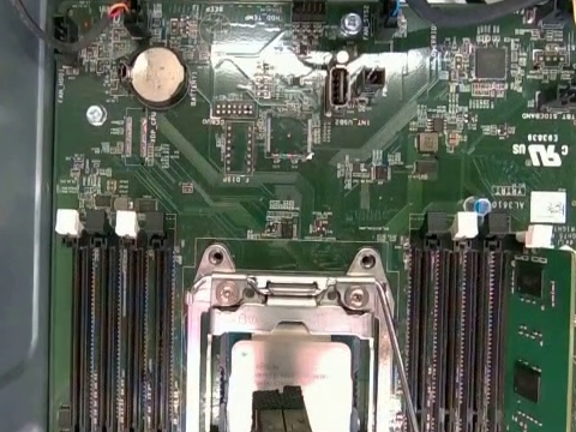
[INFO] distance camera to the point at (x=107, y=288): 171mm
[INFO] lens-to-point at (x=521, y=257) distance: 169mm
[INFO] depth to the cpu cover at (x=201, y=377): 173mm
